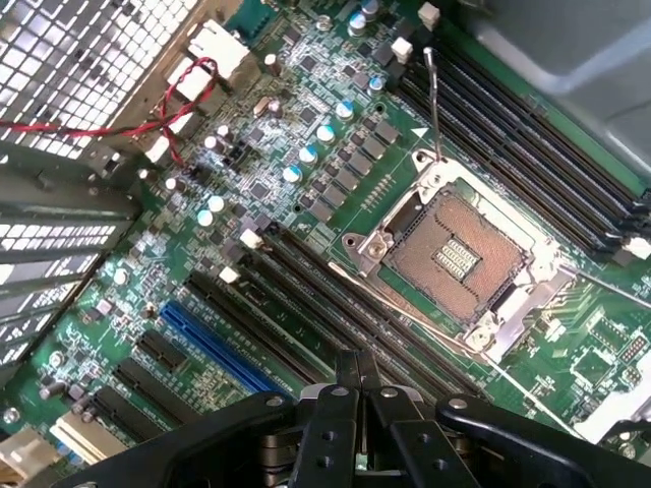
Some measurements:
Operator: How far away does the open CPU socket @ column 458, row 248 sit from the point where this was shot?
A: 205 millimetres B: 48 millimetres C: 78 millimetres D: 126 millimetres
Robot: A
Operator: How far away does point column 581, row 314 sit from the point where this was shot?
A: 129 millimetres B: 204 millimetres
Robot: B
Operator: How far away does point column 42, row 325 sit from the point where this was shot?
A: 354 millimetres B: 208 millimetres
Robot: B
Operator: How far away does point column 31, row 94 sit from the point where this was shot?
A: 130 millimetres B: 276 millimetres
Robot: A
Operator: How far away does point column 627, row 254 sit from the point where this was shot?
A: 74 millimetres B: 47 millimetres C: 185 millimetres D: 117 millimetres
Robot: C
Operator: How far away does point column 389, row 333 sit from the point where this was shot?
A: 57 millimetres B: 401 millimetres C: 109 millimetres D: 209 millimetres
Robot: D
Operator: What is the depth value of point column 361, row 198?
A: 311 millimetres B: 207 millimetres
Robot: B
